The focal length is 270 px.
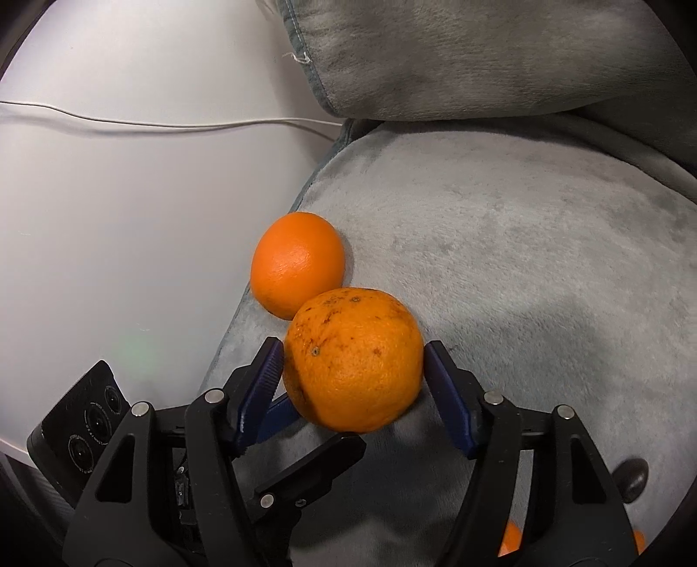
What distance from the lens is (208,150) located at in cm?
18.8

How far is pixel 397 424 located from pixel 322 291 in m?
0.089

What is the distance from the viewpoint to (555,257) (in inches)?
4.34

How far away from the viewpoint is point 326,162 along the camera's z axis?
10.03 inches

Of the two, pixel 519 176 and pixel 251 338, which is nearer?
pixel 519 176

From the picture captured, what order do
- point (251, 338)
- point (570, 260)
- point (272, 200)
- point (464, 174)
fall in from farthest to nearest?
point (272, 200) > point (251, 338) > point (464, 174) > point (570, 260)

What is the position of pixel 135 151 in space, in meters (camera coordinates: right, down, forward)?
(-0.170, -0.098, 0.143)

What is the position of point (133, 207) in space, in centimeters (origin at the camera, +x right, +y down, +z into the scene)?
(-17.6, -5.5, 15.9)

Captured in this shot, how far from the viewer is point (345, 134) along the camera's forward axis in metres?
0.240

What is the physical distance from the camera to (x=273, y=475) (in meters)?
0.153

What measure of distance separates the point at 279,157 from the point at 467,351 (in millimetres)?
230

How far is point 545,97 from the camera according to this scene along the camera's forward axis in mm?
99

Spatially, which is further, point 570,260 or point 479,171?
point 479,171

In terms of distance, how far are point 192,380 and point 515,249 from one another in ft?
1.039

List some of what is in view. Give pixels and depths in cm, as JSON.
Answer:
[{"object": "speckled round orange", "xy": [353, 358], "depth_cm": 9.8}, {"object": "soft grey plush blanket", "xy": [522, 244], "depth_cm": 12.4}]

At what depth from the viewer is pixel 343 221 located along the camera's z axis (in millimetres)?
209

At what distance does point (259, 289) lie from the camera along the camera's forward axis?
0.165 m

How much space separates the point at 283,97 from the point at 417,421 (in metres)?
0.281
